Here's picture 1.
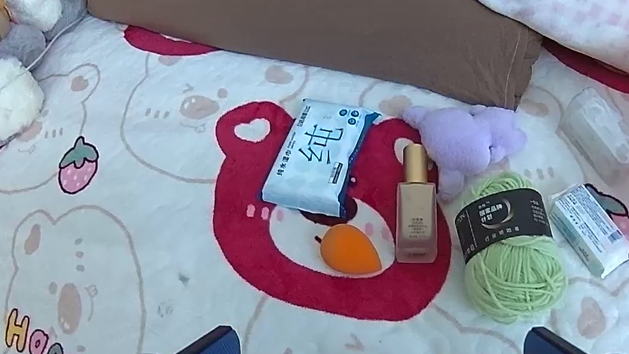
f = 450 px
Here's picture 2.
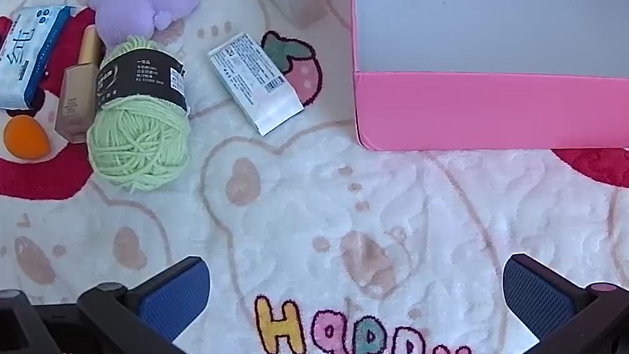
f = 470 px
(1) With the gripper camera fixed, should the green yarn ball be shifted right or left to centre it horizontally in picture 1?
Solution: Left
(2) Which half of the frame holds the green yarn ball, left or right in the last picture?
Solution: Left
